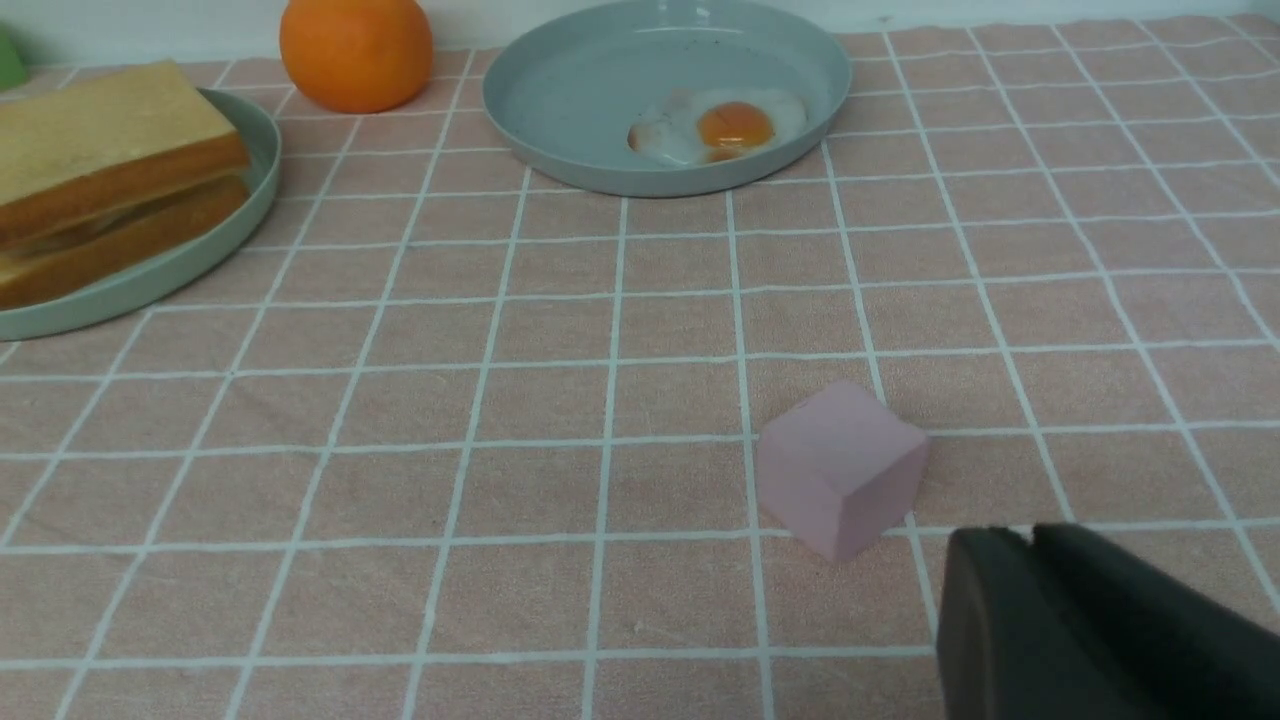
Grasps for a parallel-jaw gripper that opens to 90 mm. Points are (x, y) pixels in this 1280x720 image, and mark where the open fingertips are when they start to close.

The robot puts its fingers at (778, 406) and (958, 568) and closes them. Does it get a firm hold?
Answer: Yes

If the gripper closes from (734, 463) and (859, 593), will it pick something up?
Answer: Yes

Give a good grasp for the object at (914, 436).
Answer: [[719, 494], [955, 515]]

